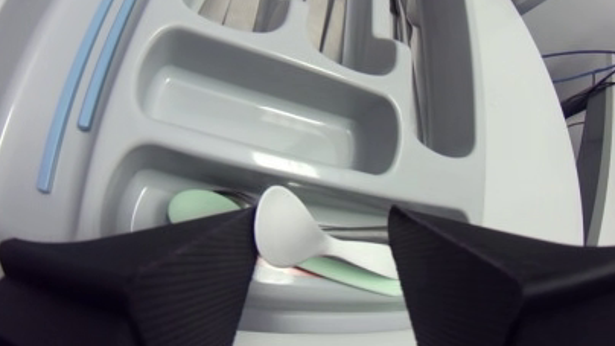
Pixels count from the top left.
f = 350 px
> Can you tell how far the point at (372, 127) is from the camera, in metres? Just the number.
0.184
> What's the distance to the point at (420, 70) from the camera position, in metres? Just the number.
0.243
> Give me the depth of the point at (551, 217). Report lengths in metres. Just the number.
0.293
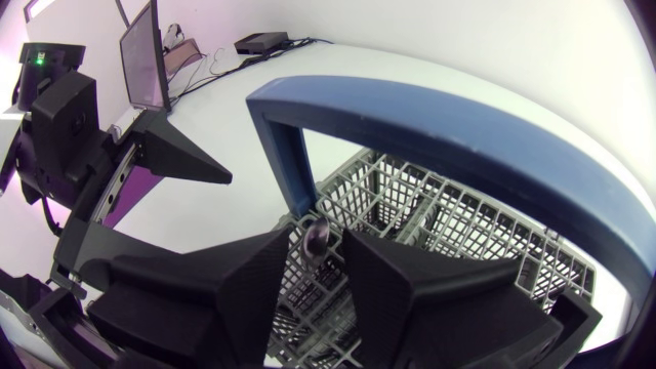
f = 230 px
> Can you tell how far the point at (308, 141) is from the camera, in metres? Just the number.
0.380
> What's the distance to the point at (392, 315) from the camera position, in metres? Just the number.
0.047
> Give me the depth of the point at (346, 155). Report lengths in metres. Just the number.
0.341
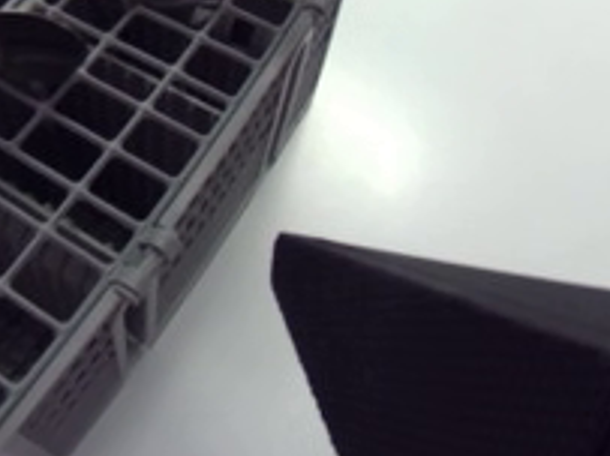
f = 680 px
> Can you tell how far the point at (413, 22) is from the camera, in metres? Just the number.
0.364
> What's the distance to the point at (19, 253) from the camera position, in metres? Just the number.
0.154
> Give me the depth of the point at (88, 46). Report lengths in metres. Just the number.
0.176
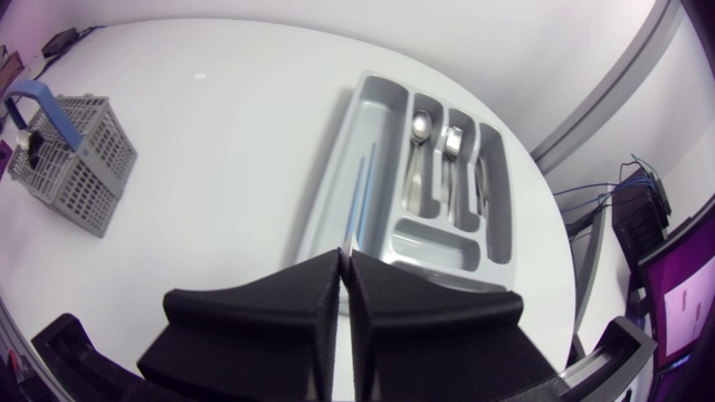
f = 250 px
> Can you tell how far the point at (501, 303) is from the camera, in metres? Just the number.
0.037
> What's the distance to the point at (219, 80) from the camera position, in metres? Just the number.
0.392
> Give me the depth of the point at (415, 113). Report lengths in metres. Just the number.
0.412
